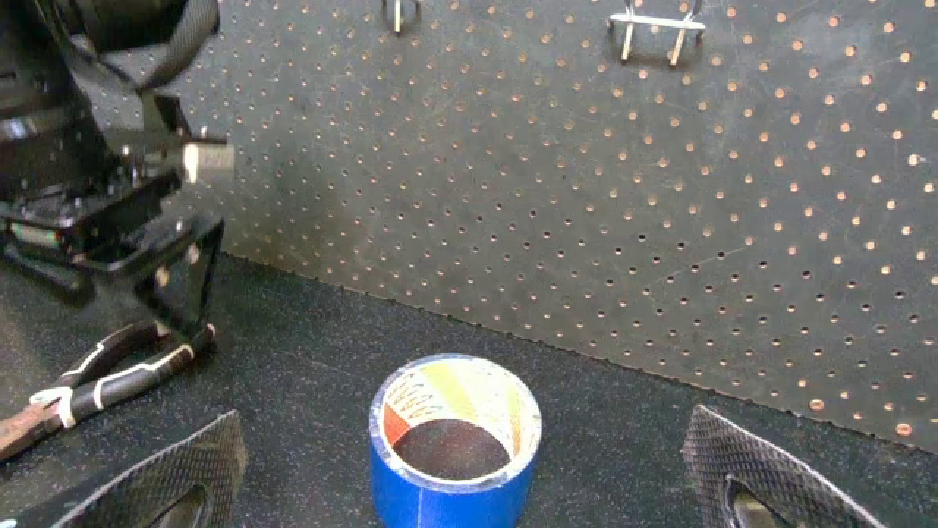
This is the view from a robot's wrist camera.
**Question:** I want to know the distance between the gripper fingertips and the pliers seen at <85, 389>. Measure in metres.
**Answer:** Measured at the fingertips, my distance to the pliers seen at <85, 389> is 0.292 m.

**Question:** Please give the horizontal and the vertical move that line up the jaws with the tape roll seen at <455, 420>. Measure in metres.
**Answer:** Centering the claw on the tape roll seen at <455, 420> means moving it 0.010 m to the left and 0.157 m down.

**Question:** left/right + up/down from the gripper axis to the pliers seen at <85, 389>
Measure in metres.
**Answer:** The sideways and vertical offset from the gripper's axis to the pliers seen at <85, 389> is 0.228 m to the left and 0.122 m down.

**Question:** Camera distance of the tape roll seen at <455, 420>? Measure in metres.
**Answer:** The depth of the tape roll seen at <455, 420> is 0.307 m.

